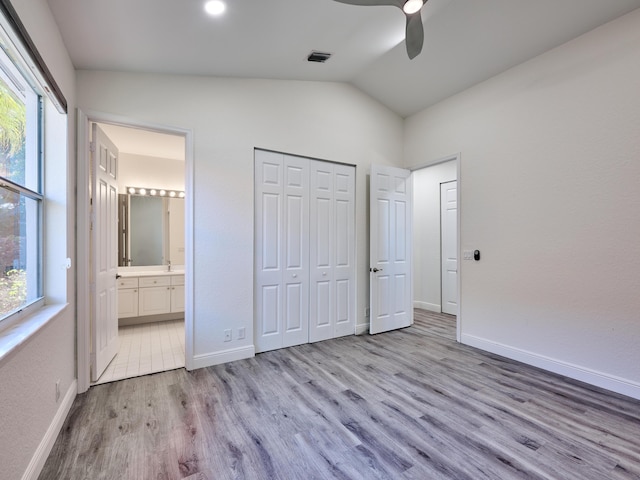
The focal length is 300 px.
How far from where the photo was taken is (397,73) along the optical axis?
3.58 meters

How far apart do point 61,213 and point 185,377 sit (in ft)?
5.53

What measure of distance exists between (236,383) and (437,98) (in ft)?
13.3

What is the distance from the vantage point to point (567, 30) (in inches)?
104

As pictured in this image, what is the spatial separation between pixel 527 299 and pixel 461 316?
79 centimetres

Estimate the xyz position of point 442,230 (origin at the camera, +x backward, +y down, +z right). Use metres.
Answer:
(-5.18, -0.16, 2.12)

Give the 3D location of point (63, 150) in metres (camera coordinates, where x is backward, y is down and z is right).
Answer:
(-2.17, -0.65, -1.85)

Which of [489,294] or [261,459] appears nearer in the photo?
[261,459]

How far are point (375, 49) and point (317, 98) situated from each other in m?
0.89

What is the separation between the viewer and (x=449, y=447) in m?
1.81

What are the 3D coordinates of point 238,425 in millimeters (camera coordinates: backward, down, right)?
(-2041, 1262, -554)

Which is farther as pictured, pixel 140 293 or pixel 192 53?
pixel 140 293

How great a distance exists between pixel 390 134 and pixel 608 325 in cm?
324

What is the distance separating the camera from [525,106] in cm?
307

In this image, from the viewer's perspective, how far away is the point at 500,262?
3.29 metres

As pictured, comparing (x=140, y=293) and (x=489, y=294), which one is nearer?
(x=489, y=294)

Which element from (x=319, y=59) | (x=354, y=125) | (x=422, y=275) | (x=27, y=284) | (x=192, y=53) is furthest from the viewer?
(x=422, y=275)

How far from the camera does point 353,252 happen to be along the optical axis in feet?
13.0

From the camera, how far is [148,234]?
480 centimetres

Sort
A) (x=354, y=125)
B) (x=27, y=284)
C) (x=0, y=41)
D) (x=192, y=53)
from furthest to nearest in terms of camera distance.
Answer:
1. (x=354, y=125)
2. (x=192, y=53)
3. (x=27, y=284)
4. (x=0, y=41)

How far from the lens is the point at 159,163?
4930 millimetres

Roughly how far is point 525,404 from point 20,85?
398cm

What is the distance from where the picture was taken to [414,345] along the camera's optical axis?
11.8 feet
